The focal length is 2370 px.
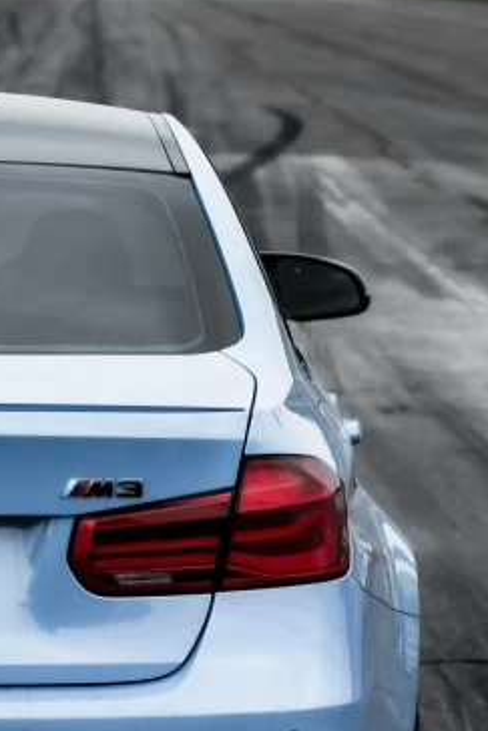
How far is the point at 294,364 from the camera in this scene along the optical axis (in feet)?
13.4

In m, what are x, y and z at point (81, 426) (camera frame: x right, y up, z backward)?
(-0.24, -0.09, -3.49)

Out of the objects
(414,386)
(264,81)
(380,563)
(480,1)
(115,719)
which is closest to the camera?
(115,719)

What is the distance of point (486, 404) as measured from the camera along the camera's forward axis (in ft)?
31.7

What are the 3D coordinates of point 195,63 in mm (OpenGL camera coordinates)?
(-640, 4010, -31426)

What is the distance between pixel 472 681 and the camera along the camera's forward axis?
5954 mm

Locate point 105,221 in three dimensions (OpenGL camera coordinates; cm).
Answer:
(-26, 27, -437)

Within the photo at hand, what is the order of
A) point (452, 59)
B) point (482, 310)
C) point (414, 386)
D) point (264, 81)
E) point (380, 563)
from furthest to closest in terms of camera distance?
point (452, 59) → point (264, 81) → point (482, 310) → point (414, 386) → point (380, 563)

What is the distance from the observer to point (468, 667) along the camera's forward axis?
19.9 feet

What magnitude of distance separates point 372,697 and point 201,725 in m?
0.37

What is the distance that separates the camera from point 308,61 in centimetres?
3331

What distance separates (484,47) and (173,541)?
116ft

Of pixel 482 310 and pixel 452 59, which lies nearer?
pixel 482 310

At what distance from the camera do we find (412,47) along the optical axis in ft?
123

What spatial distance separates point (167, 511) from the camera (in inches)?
138

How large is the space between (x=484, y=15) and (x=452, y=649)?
47.2 m

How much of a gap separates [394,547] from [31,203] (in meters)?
0.94

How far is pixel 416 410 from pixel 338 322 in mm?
2201

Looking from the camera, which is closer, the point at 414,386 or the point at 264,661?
the point at 264,661

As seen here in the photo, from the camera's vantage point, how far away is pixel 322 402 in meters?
4.25

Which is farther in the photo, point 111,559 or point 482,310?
point 482,310

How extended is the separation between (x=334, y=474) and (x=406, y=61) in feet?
100

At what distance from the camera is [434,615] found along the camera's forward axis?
6.55 m
